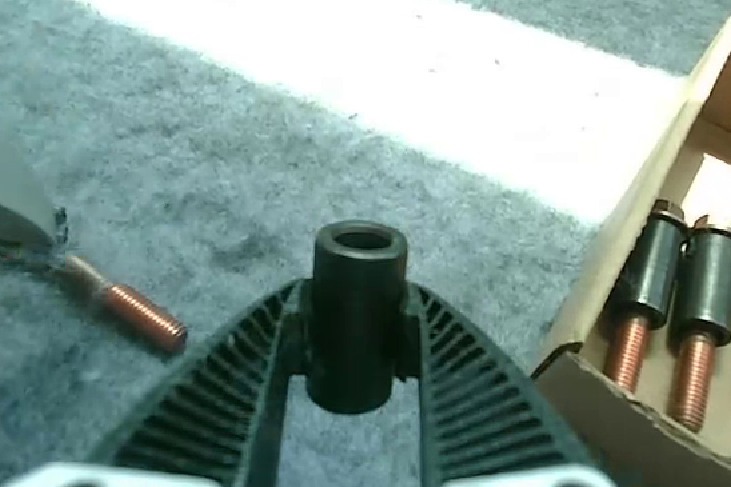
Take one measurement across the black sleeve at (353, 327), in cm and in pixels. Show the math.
True size ≈ 4.0 cm
Edges: (344, 414), (366, 222)
Size in the image = sqrt((366 - 344)^2 + (414 - 222)^2) = 193 px
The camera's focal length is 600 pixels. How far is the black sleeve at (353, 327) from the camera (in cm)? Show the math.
Distance = focal length * true size / size in the image = 600 * 4.0 / 193 = 12.4 cm
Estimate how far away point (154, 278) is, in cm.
20.1
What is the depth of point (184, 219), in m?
0.214
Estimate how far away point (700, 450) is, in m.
0.137
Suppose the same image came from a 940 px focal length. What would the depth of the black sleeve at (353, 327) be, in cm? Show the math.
Distance = focal length * true size / size in the image = 940 * 4.0 / 193 = 19.5 cm
